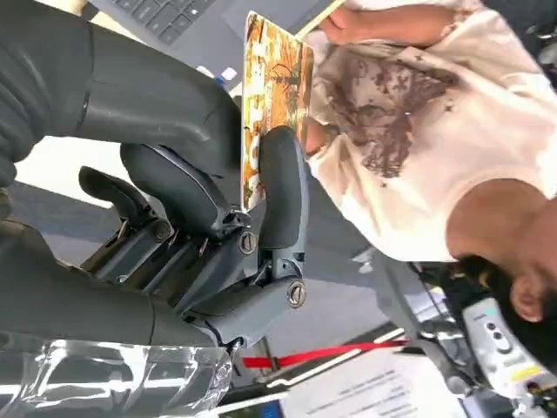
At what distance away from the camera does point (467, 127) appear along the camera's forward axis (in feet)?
2.09

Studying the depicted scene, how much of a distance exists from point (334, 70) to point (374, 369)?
6.64m

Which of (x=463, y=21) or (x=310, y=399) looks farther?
(x=310, y=399)

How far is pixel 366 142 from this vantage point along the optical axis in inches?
28.28

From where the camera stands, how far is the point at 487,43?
66.8cm

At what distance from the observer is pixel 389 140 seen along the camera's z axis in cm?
69.8

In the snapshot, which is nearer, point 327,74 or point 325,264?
point 327,74

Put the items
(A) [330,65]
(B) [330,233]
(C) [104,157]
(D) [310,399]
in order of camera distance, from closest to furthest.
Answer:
(C) [104,157]
(A) [330,65]
(B) [330,233]
(D) [310,399]

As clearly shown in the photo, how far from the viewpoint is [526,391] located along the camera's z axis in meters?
1.50

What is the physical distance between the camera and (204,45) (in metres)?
0.45

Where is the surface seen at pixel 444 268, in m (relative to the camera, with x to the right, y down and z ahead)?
(0.792, 0.286, 1.808)

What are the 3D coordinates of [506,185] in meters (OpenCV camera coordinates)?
(0.350, -0.035, 0.580)

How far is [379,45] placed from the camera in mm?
736

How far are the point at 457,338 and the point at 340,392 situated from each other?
5623 millimetres

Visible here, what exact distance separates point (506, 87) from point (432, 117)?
120 mm

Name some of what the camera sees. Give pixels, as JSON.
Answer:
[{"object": "card", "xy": [275, 78]}]

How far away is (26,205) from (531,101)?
1785mm

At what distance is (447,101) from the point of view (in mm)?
659
